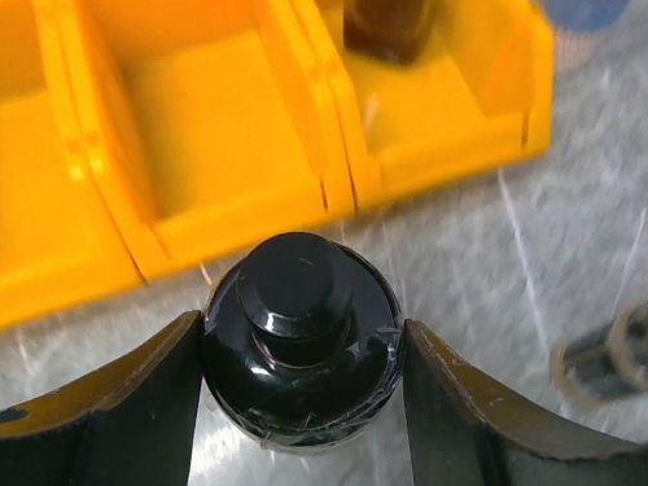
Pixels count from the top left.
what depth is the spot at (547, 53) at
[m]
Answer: 0.271
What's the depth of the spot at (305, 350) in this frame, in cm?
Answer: 11.1
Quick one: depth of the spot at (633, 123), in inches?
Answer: 13.3
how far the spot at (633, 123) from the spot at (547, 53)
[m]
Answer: 0.112
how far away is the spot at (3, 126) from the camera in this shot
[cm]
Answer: 33.7
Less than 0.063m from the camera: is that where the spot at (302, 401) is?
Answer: No.
